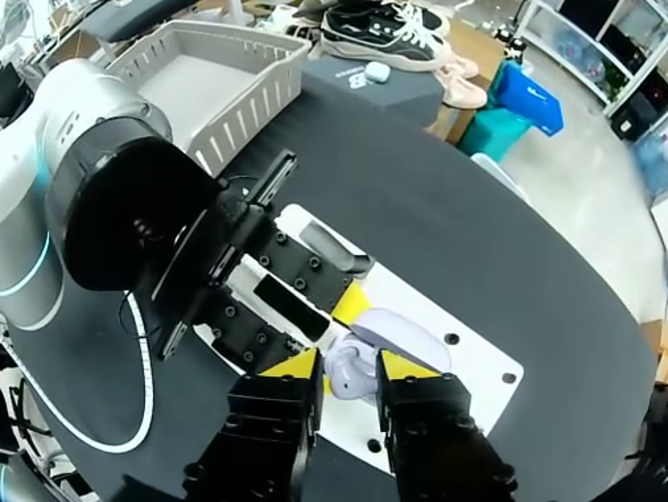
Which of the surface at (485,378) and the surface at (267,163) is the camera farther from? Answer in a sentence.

Of the two, the surface at (485,378) and the surface at (267,163), the farther is the surface at (267,163).

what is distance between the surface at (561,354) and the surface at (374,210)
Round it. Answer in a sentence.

Measured in 3D, the distance from the surface at (561,354) to the surface at (374,210) is 0.28 metres.

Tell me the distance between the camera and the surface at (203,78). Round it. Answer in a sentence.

Relative to the camera, the surface at (203,78) sits at a depth of 0.35 metres.

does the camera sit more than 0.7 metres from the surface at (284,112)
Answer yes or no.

No.

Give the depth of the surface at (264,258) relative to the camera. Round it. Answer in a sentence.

The surface at (264,258) appears at a camera distance of 0.13 metres.

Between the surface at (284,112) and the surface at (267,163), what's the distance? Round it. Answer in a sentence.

Between the surface at (284,112) and the surface at (267,163), the distance is 0.08 metres.

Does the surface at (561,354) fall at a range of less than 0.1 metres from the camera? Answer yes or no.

No.

